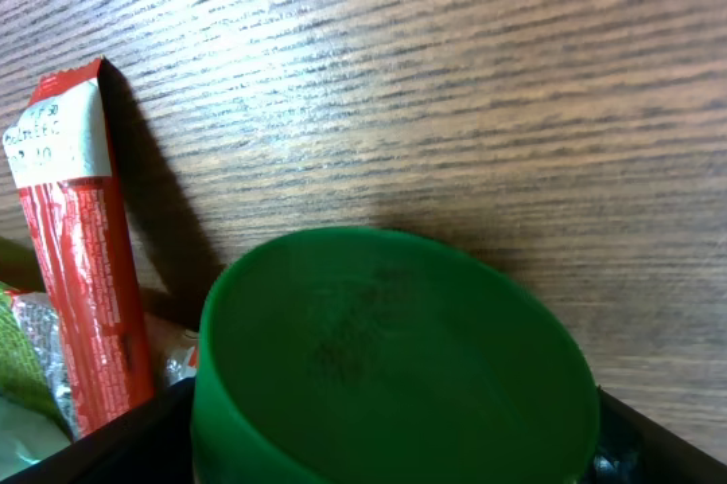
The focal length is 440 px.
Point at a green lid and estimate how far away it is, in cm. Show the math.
Location: (395, 371)
Endpoints: (201, 355), (582, 355)
Span in pixels = 582 - 201 = 381 px
Real span ≈ 6.5 cm
Depth = focal length * real span / span in pixels = 440 * 6.5 / 381 = 7.5 cm
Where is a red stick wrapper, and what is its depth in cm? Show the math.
Location: (57, 140)
Endpoints: (38, 256), (127, 241)
Span in pixels = sqrt((127 - 38)^2 + (256 - 241)^2) = 90 px
Real span ≈ 2.4 cm
Depth = focal length * real span / span in pixels = 440 * 2.4 / 90 = 11.7 cm
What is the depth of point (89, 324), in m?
0.112
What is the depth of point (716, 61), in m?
0.075
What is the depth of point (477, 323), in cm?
8.0
